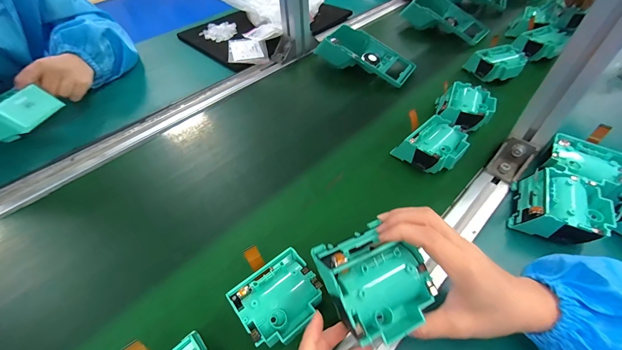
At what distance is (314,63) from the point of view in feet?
2.047

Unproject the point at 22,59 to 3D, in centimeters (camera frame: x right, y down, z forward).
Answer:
(-55.1, -22.1, 55.5)

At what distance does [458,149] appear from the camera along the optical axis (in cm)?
38.8

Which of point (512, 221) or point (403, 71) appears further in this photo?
point (403, 71)

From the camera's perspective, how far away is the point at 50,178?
41.3cm

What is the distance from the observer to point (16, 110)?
405 mm

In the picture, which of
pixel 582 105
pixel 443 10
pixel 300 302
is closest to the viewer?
pixel 300 302

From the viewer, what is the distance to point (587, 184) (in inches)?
12.56

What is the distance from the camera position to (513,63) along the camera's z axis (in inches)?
19.85

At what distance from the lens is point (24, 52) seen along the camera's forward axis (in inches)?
21.96

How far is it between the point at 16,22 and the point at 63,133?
26.9 cm

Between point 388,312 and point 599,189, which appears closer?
point 388,312

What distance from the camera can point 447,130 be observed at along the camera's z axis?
392 millimetres

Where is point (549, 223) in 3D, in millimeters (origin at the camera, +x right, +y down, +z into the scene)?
(245, 50, 299)

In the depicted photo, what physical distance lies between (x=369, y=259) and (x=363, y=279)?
1.5cm

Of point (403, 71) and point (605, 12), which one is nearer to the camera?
point (605, 12)

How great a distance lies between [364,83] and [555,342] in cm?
48.4

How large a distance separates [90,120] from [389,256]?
543 millimetres

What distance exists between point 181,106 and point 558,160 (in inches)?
21.82

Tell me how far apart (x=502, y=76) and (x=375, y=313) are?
19.41 inches

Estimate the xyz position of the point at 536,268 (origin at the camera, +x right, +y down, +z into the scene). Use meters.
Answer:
(0.204, 0.085, 0.263)

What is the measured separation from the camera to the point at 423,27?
2.265ft

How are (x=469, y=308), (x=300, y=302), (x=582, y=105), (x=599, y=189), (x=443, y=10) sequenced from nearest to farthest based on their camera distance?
(x=469, y=308) < (x=300, y=302) < (x=599, y=189) < (x=582, y=105) < (x=443, y=10)
